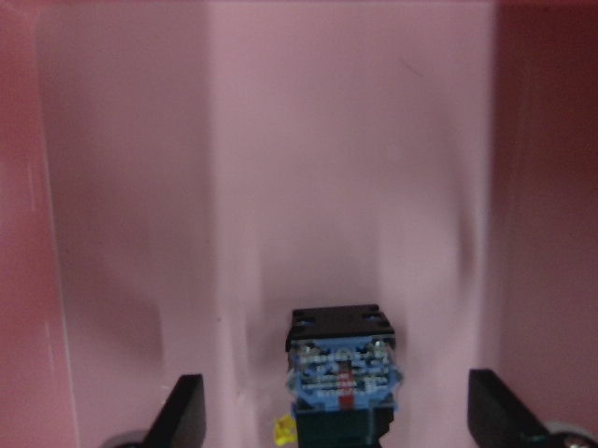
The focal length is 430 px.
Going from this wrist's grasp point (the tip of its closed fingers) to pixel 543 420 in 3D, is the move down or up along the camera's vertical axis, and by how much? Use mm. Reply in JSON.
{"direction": "down", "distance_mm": 20}

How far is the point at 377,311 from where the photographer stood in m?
0.155

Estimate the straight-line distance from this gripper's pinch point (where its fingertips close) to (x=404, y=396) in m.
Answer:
0.031

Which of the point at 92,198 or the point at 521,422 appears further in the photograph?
the point at 92,198

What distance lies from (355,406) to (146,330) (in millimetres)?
81

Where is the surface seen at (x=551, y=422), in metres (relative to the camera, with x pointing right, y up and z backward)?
(0.100, -0.078, -0.171)

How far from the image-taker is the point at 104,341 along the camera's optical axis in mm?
162

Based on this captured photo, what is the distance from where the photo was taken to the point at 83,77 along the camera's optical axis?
14.6 cm

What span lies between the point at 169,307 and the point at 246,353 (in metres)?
0.033

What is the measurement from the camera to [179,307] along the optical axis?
16.1 centimetres

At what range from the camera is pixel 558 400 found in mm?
170

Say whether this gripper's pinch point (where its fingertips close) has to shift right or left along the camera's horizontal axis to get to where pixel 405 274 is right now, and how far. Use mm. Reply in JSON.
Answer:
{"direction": "right", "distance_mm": 27}

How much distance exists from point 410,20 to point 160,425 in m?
0.146

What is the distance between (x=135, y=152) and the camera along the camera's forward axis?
5.93 inches

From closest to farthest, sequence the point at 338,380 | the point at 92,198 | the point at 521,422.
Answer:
the point at 521,422
the point at 338,380
the point at 92,198

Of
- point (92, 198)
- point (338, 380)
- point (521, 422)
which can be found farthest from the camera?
point (92, 198)

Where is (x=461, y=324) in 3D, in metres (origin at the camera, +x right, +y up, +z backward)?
(0.061, -0.037, -0.164)

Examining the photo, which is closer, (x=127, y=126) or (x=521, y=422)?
(x=521, y=422)

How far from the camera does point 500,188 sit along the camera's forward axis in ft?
0.512

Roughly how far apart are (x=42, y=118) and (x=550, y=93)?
17.6 cm

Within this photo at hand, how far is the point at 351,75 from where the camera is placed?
149 millimetres

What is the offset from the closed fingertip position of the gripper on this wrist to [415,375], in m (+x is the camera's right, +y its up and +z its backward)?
(0.032, 0.000, -0.007)

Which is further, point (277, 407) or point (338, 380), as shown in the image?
point (277, 407)

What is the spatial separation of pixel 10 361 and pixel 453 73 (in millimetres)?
175

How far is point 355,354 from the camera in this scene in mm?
133

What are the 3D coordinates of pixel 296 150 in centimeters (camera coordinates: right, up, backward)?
(-0.1, 2.6, -15.3)

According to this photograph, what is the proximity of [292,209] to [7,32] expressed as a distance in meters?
0.112
